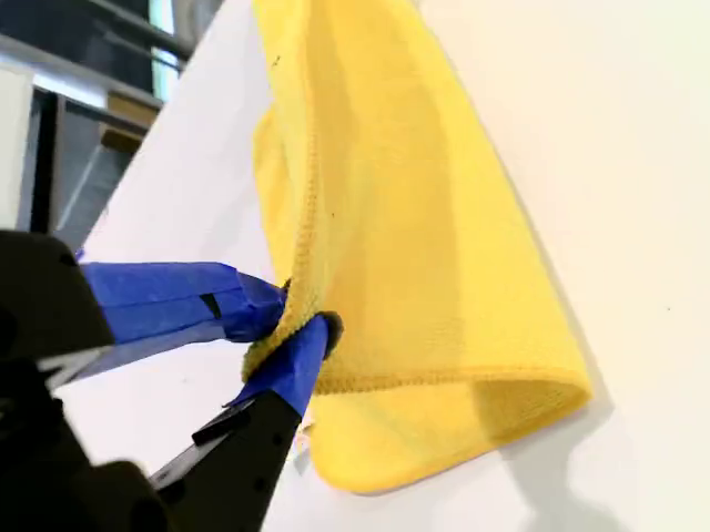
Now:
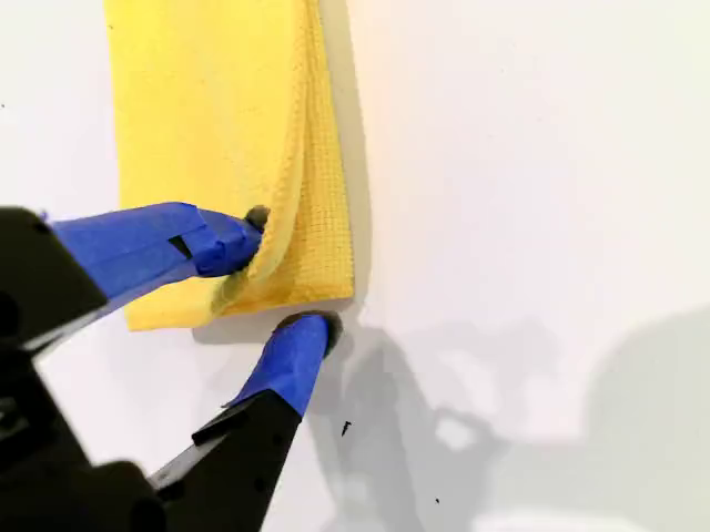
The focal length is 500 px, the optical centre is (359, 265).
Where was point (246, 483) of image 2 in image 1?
on the gripper
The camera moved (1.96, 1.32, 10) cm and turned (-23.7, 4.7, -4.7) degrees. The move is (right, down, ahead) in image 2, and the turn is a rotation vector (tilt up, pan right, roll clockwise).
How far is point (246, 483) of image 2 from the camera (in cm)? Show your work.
In image 1: it moves with the camera, so can't triangulate
Depth by eye: about 8.5 cm
